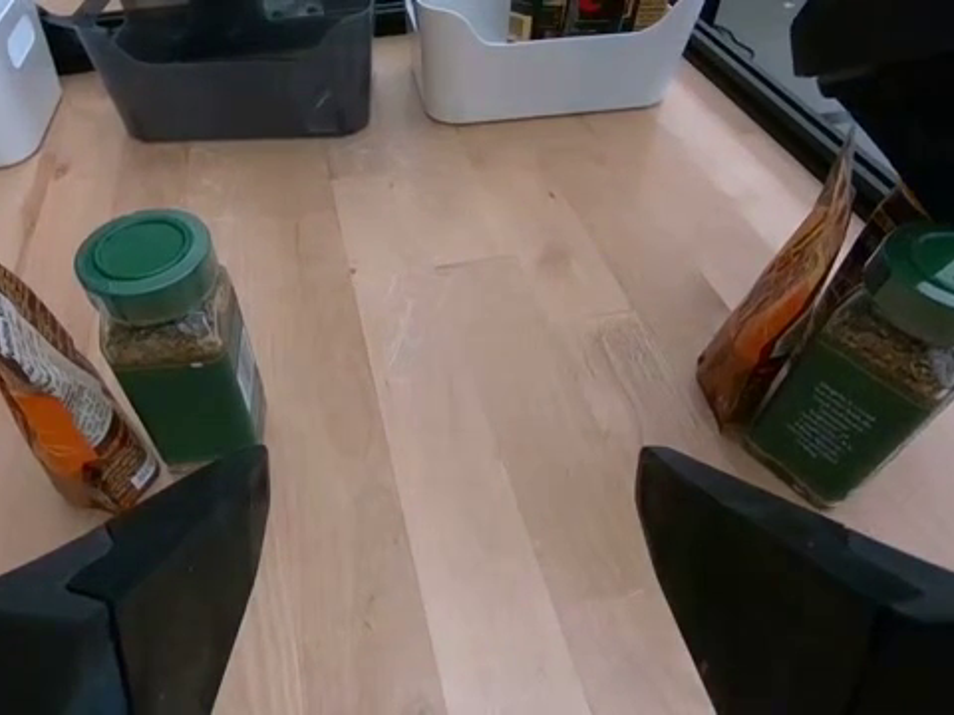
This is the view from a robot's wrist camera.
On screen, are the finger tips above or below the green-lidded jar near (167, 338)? Below.
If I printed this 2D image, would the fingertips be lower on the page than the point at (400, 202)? Yes.
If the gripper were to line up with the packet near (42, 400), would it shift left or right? Left.
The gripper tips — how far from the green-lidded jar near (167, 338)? Roughly 14.2 centimeters.
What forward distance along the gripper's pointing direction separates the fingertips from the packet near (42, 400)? Roughly 9.4 centimeters.
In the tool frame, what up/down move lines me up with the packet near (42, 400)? Down by 3.0 centimeters.
